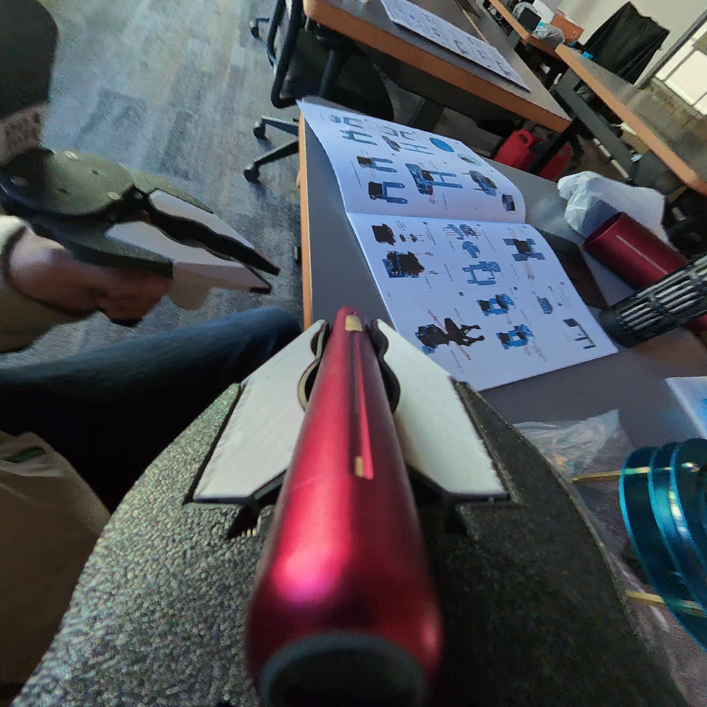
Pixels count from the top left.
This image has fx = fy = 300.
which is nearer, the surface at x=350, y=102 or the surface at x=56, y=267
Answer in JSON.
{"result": "surface at x=56, y=267"}
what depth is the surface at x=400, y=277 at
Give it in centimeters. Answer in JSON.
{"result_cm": 28.8}
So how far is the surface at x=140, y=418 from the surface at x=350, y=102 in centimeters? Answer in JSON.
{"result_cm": 137.9}
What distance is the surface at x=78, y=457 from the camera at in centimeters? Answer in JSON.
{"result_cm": 28.6}
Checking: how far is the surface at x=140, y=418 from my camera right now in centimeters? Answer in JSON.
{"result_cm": 33.0}
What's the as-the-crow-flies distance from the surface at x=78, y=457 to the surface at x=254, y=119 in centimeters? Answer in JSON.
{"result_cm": 196.2}
